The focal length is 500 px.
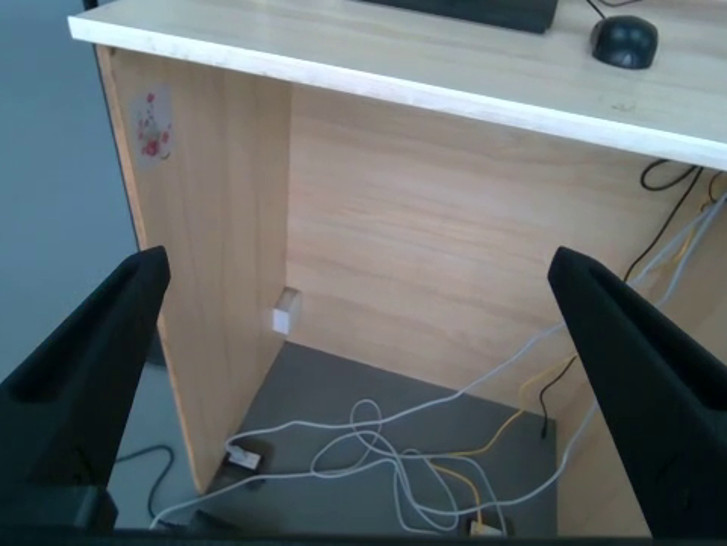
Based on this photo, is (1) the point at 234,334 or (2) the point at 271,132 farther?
(1) the point at 234,334

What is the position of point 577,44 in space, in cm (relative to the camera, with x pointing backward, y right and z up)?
(-51.6, 21.0, 22.4)

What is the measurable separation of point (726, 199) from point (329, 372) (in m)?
0.90

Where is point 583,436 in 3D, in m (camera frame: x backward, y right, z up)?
(-1.120, 0.474, -0.351)

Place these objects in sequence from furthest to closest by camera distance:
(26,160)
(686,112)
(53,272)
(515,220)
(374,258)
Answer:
1. (26,160)
2. (53,272)
3. (374,258)
4. (515,220)
5. (686,112)

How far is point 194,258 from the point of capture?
2.428 ft

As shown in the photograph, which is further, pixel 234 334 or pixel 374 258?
pixel 374 258

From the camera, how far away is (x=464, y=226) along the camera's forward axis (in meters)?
1.03

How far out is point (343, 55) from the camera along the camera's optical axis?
1.375ft

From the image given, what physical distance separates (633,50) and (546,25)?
97 millimetres

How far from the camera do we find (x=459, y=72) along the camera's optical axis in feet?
1.38

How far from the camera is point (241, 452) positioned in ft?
3.74

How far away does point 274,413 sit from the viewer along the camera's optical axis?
1230 mm

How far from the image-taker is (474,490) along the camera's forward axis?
115.5cm

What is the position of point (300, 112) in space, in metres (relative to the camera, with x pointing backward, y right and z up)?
(-0.953, -0.119, 0.302)

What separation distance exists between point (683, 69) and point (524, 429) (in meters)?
0.97

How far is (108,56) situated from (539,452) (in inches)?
47.05

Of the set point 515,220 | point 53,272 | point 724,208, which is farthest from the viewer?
point 53,272

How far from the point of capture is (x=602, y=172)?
2.975 ft

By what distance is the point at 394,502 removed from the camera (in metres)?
1.12

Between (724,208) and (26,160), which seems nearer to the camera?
(724,208)

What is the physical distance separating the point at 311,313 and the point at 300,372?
0.527ft

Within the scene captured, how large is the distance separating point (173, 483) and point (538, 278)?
90.2 cm
